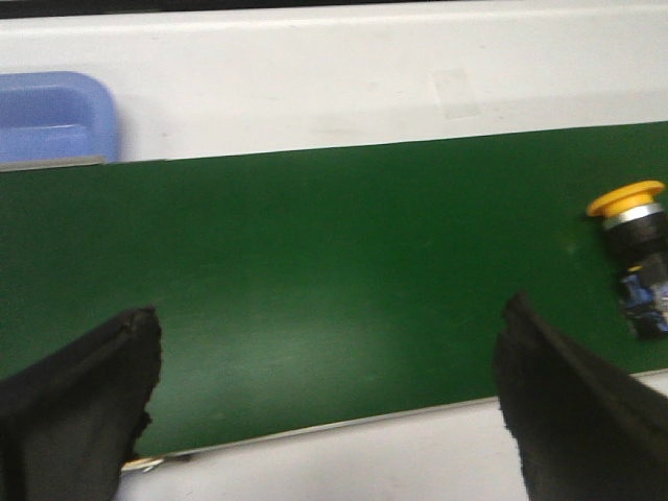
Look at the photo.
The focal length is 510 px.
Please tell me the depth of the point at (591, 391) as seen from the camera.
The depth is 2.9 inches.
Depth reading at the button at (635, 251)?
Maybe 10.8 inches.
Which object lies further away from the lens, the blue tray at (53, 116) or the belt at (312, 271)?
Probably the blue tray.
